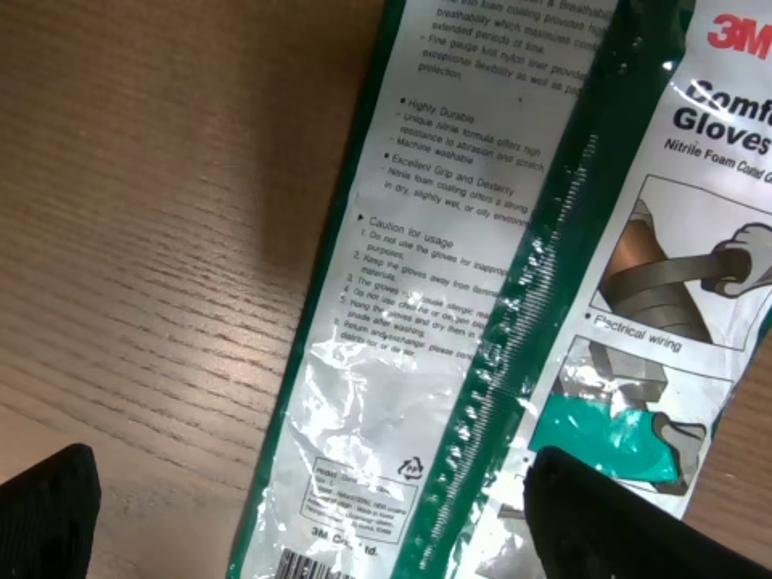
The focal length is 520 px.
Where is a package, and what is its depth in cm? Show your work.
Position in the image: (570, 242)
Endpoints: (326, 236), (750, 356)
Size in the image = sqrt((750 - 326)^2 + (356 - 236)^2) = 441 px
Real size: about 12.6 cm
Distance = focal length * real size / size in the image = 520 * 12.6 / 441 = 14.9 cm
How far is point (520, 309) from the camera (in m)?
0.15
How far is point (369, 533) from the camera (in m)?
0.17
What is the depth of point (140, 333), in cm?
17.6
